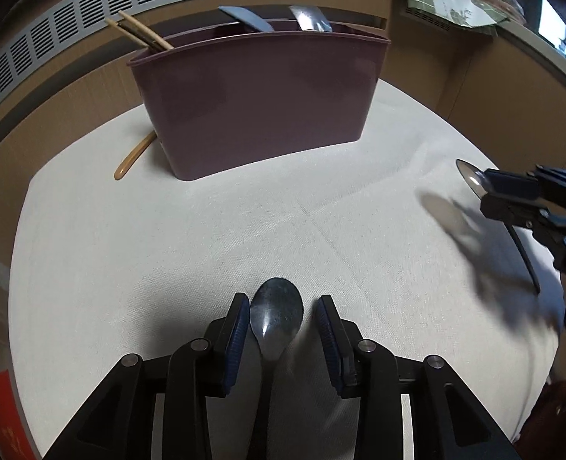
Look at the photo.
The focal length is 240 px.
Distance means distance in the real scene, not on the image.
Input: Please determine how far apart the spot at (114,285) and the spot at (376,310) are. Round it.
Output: 17 cm
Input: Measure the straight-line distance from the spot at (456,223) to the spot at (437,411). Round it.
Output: 17 cm
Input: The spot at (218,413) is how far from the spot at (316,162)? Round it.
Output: 19 cm
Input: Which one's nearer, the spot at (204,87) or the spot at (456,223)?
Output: The spot at (204,87)
